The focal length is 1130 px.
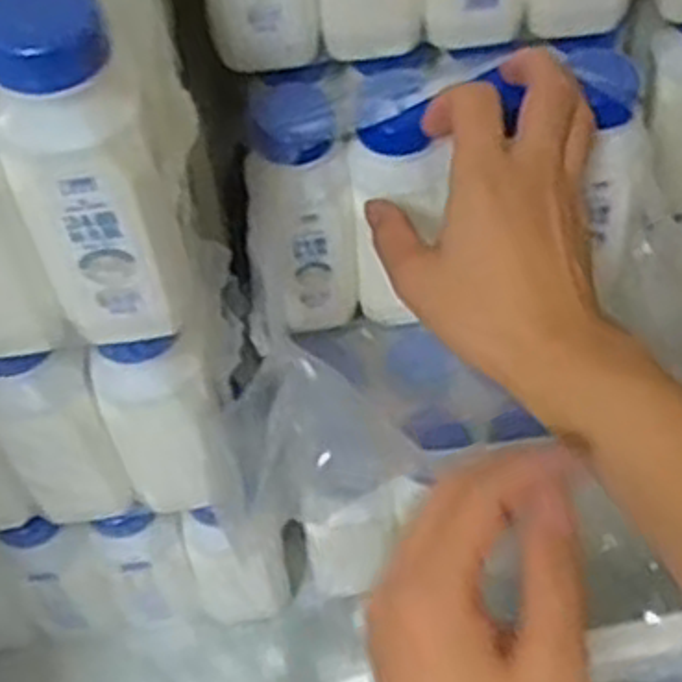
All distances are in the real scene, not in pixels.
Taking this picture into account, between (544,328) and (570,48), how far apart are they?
0.179 m

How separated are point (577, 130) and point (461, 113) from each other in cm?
5.6

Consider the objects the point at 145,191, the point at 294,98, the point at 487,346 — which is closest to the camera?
the point at 145,191

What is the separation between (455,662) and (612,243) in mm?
300

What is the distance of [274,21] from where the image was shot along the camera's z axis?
0.515 meters

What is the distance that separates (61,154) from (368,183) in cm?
21.5

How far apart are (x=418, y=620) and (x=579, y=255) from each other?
0.612 feet

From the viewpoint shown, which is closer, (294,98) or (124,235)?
(124,235)

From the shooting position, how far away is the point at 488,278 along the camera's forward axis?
46.4 cm

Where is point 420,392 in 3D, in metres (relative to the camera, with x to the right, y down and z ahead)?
(0.045, 0.029, 0.634)

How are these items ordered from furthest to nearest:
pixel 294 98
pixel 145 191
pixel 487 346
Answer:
pixel 294 98 > pixel 487 346 > pixel 145 191

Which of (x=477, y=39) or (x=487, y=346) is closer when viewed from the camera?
(x=487, y=346)

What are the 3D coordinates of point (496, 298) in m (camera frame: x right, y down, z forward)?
(0.064, -0.018, 0.461)

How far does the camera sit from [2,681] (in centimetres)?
69.9

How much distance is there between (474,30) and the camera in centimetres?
53.7

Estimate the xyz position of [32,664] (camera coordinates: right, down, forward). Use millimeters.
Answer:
(-189, 198, 703)

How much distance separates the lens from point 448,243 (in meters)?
0.475

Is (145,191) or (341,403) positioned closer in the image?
(145,191)

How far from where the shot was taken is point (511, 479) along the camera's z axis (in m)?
0.382

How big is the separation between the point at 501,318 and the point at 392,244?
2.70 inches

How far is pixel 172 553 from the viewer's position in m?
0.619

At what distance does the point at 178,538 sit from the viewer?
0.612 metres

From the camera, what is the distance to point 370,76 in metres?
0.556
